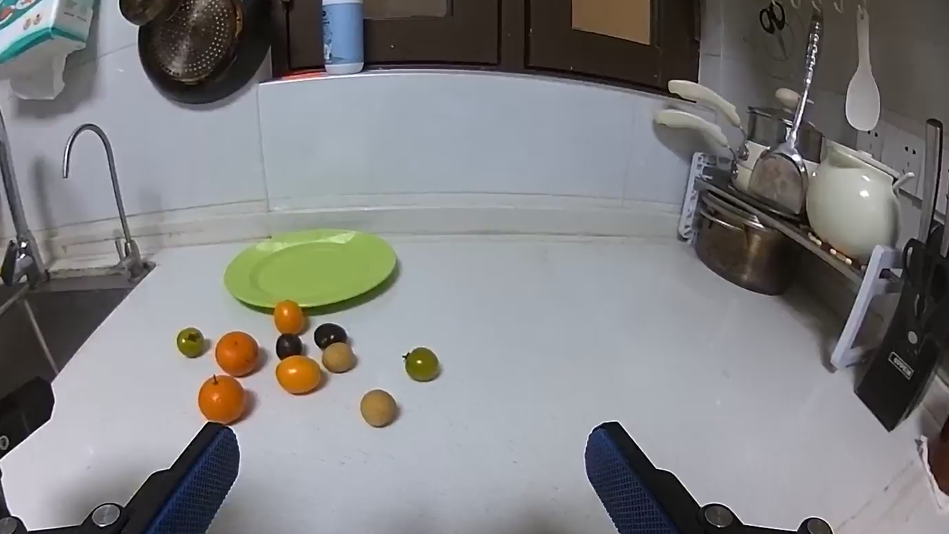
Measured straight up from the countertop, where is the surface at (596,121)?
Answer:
18.9 centimeters
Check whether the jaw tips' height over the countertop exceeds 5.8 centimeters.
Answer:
yes
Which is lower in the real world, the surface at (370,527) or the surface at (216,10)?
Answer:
the surface at (370,527)
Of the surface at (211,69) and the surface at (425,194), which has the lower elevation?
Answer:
the surface at (425,194)
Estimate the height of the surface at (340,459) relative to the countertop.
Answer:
0.0 centimeters
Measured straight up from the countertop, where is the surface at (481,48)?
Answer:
28.9 centimeters
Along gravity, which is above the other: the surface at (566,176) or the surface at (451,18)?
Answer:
the surface at (451,18)
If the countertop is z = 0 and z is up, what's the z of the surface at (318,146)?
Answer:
14.0 centimeters
